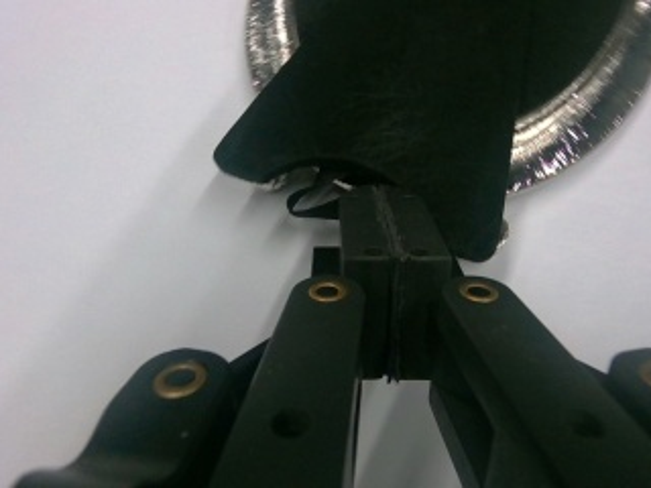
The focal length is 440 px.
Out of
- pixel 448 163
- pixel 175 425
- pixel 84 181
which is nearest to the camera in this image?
pixel 175 425

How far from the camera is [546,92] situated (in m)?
0.120

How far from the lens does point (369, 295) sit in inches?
3.13

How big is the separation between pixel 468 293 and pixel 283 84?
0.078 metres

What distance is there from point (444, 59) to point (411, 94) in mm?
15

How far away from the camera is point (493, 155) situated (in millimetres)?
106

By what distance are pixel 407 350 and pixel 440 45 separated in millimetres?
86

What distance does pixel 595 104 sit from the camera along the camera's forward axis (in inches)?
4.67

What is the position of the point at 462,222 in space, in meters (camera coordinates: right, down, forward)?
(0.033, -0.005, 0.103)

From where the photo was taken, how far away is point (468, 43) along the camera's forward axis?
4.71 inches

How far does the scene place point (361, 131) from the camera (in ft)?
0.367

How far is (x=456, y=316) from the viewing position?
6.7 centimetres

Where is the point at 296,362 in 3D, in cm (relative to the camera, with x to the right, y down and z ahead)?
(-0.4, 1.6, 5.8)

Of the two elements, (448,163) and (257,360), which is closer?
(257,360)

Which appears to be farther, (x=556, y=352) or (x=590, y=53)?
(x=590, y=53)

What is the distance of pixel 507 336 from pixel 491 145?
61mm

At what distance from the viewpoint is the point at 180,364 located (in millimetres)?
62

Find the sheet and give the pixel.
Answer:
(397, 112)
